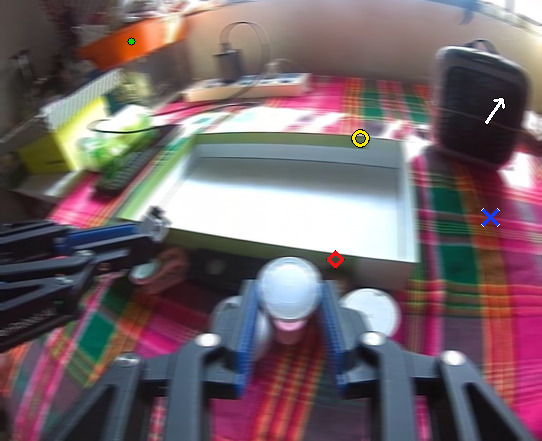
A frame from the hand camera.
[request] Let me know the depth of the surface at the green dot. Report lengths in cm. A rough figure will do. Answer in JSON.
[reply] {"result_cm": 42}
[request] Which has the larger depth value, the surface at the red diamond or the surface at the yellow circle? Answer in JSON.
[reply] {"result": "surface at the yellow circle"}
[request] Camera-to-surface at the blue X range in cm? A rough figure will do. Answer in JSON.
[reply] {"result_cm": 19}
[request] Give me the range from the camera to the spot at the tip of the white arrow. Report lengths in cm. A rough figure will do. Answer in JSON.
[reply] {"result_cm": 17}
